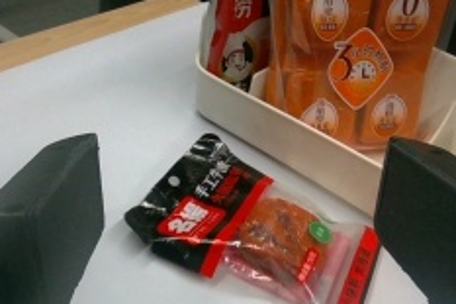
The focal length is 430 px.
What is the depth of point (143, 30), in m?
0.496
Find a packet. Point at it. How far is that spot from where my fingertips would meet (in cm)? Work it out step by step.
Where the fingertips would meet: pixel (231, 164), depth ~ 10.8 cm
Packet: pixel (214, 218), depth ~ 28.5 cm
Ahead = object depth - fingertip depth = 28.5 - 10.8 = 17.7 cm
Right of the fingertips ~ -0.4 cm
Down from the fingertips ~ 2.8 cm
Total distance = sqrt(ahead**2 + right**2 + down**2) = sqrt(17.7**2 + (-0.4)**2 + 2.8**2) = 17.9 cm
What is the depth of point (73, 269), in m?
0.084
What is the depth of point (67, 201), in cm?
8.1
